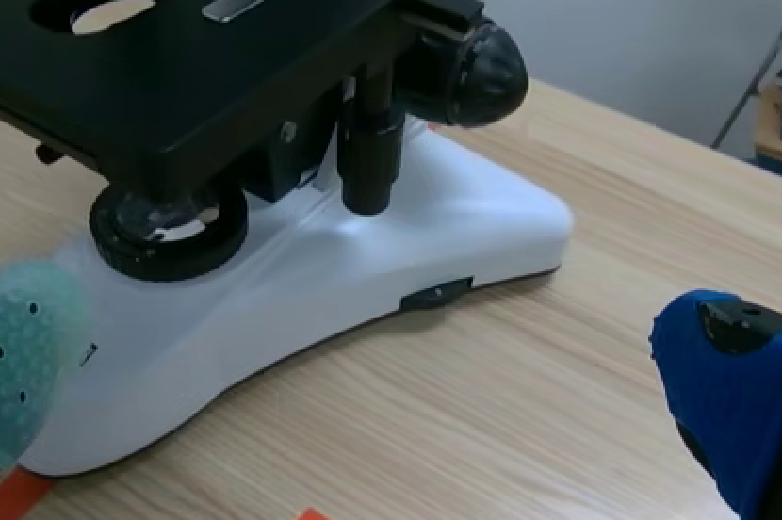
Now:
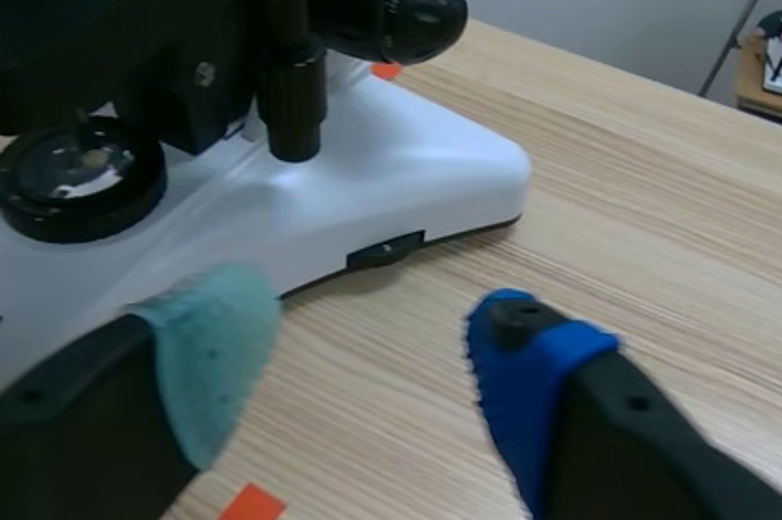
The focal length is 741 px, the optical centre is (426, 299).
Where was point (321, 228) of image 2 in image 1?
[381, 273]
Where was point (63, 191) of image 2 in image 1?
[158, 234]
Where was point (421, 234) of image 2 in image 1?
[469, 280]
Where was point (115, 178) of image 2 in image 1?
[203, 223]
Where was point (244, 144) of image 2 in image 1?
[315, 193]
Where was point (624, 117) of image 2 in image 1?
[656, 173]
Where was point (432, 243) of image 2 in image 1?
[478, 289]
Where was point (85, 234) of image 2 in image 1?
[176, 274]
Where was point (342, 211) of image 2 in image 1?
[400, 258]
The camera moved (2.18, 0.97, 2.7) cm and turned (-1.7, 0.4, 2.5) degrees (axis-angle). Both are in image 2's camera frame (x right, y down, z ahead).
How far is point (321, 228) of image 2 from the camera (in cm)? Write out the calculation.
Same point in image 1: (381, 273)
Lens distortion: small
Corrected for the turn = (381, 273) rotated by (1.7, -0.4, -2.5) degrees = (374, 253)
Parallax in x = 374 - 321 = 53 px
Pixels from centre = 374 - 426 = -52 px
Depth = (focal length * move right - pixels from centre * move ahead) / parallax = (741 * 2.18 - (-52) * 2.7) / 53 = (1615.38 - (-140.4)) / 53 = 1755.78 / 53 = 33.1 cm
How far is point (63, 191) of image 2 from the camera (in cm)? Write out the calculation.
Same point in image 1: (158, 234)
Lens distortion: small
Corrected for the turn = (158, 234) rotated by (1.7, -0.4, -2.5) degrees = (148, 224)
Parallax in x = 148 - 63 = 85 px
Pixels from centre = 148 - 426 = -278 px
Depth = (focal length * move right - pixels from centre * move ahead) / parallax = (741 * 2.18 - (-278) * 2.7) / 85 = (1615.38 - (-750.6)) / 85 = 2365.98 / 85 = 27.8 cm
